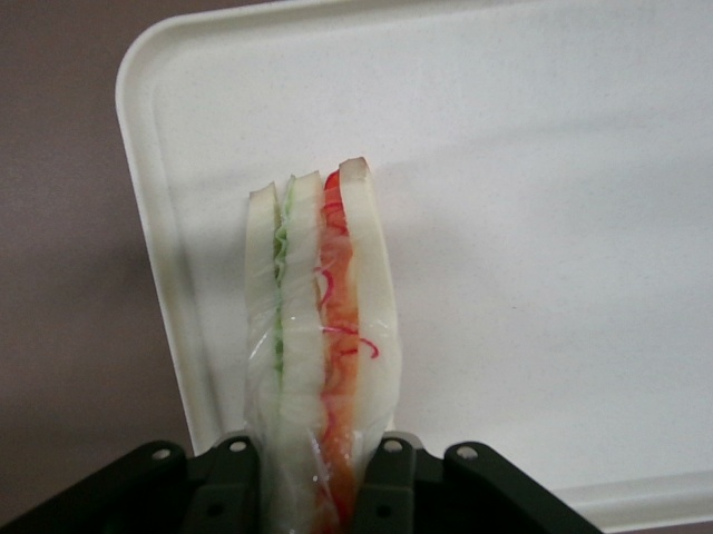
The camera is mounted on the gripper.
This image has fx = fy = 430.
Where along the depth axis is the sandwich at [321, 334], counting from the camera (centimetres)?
12.4 cm
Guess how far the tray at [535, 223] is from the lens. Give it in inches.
8.0 in
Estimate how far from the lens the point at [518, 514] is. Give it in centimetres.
9.0 cm
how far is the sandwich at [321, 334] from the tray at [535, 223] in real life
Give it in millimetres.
130 mm
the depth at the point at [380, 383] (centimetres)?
12.2 cm
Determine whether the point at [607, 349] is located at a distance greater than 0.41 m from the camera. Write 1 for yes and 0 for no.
0
